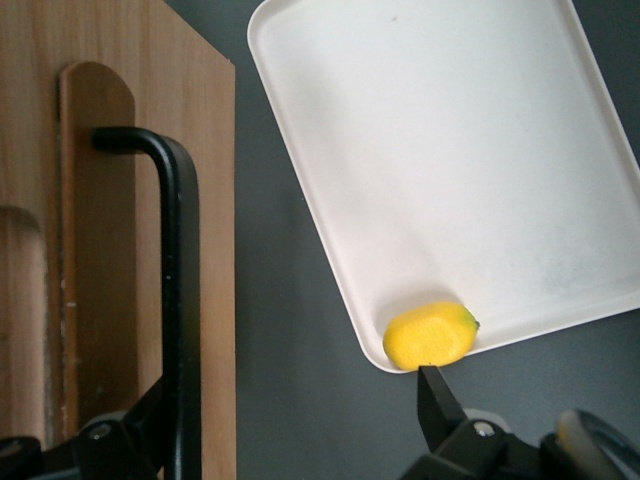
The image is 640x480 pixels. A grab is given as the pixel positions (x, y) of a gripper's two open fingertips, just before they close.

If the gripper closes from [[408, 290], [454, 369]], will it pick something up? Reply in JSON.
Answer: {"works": true}

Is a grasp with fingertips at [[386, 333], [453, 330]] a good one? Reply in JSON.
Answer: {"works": false, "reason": "too_narrow"}

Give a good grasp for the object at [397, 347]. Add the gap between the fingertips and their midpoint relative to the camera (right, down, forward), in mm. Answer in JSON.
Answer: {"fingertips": [[415, 293], [441, 366]], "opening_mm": 70, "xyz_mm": [94, 82, 350]}

